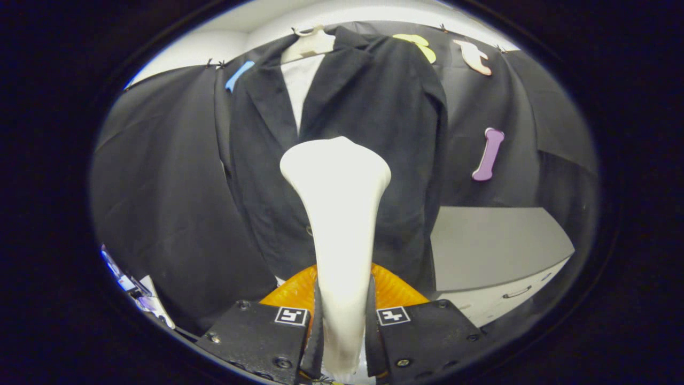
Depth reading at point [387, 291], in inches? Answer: 3.6
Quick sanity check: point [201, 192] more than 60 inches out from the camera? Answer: No.
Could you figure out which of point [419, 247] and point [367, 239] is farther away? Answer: point [419, 247]
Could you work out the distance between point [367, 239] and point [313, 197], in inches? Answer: 2.1
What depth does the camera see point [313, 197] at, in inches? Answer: 4.9
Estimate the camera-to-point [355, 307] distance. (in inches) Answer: 3.5
